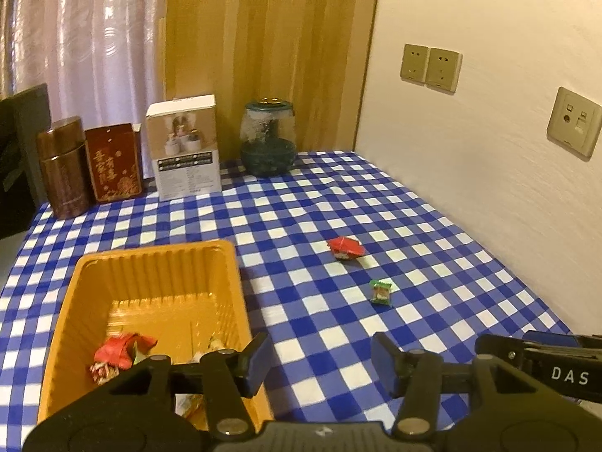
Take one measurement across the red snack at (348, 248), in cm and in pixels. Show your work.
Actual span ≈ 4.8 cm
Opposite edges: (330, 248), (363, 248)
Apparent span = 363 - 330 = 33 px
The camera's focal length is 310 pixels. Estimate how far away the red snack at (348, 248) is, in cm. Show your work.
Distance from the camera = focal length · actual span / apparent span = 310 · 4.8 / 33 = 45.1 cm
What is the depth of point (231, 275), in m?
0.33
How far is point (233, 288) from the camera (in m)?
0.32
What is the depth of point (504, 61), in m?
0.38
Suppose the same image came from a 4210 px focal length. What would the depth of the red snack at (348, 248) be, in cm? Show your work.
Distance from the camera = focal length · actual span / apparent span = 4210 · 4.8 / 33 = 612.4 cm
